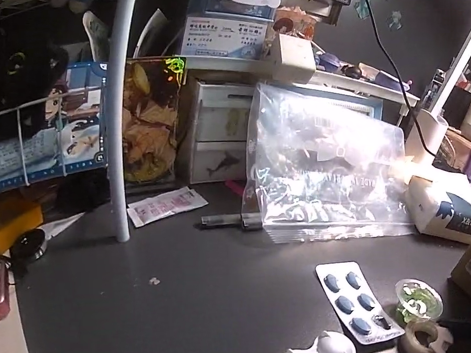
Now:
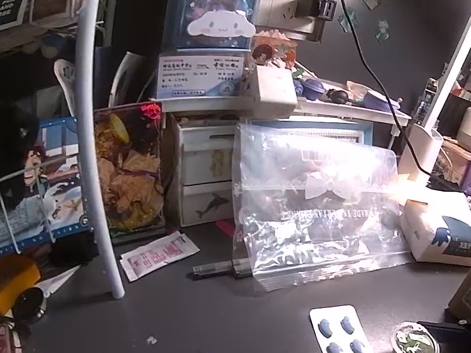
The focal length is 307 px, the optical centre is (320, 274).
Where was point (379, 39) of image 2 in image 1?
[392, 28]
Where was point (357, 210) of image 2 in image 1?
[365, 179]
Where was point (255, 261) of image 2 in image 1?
[265, 213]
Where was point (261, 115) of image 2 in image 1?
[280, 78]
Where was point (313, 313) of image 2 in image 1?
[319, 268]
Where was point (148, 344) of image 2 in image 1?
[150, 284]
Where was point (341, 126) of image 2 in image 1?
[353, 100]
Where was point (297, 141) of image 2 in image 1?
[312, 107]
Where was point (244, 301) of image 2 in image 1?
[252, 252]
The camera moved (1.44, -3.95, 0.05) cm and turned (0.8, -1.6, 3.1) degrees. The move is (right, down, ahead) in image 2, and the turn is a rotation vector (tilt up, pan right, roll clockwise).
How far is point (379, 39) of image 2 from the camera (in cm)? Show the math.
Match in image 1: (392, 28)
Lens distortion: too large to triangulate
Depth: about 45.3 cm
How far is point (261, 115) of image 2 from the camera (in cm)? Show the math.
Match in image 1: (280, 78)
Lens distortion: too large to triangulate
Depth: about 27.4 cm
